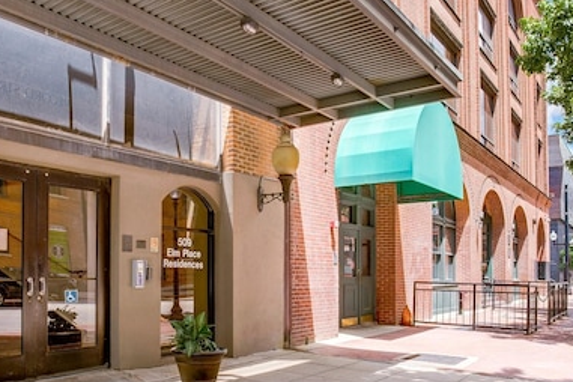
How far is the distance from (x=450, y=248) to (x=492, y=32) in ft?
31.8

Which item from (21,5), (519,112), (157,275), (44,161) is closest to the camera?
(21,5)

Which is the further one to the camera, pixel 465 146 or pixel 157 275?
pixel 465 146

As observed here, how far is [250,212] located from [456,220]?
11.0 m

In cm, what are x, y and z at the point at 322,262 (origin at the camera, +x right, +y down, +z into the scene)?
(70, 143, 1044)

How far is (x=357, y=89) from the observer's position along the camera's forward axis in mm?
7180

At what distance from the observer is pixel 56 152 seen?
20.2 ft

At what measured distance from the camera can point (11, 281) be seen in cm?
573

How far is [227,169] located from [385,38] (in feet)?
11.3

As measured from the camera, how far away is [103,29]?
220 inches

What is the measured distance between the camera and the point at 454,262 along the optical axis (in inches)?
686

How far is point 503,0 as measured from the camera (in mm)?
22948

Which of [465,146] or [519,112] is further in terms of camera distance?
[519,112]

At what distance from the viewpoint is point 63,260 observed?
631 cm

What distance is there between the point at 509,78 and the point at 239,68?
1964 cm

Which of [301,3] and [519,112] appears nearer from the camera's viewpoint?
[301,3]

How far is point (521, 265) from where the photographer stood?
84.0 ft

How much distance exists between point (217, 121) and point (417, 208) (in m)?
7.52

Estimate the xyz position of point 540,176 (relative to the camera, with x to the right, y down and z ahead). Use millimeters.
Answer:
(14012, -688, 30706)

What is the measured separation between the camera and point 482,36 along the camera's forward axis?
2036cm

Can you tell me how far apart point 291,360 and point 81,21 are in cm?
568

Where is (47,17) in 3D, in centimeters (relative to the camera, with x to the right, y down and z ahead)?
(-234, -169, 514)

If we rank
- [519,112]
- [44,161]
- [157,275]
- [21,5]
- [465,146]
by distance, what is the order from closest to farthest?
[21,5] < [44,161] < [157,275] < [465,146] < [519,112]
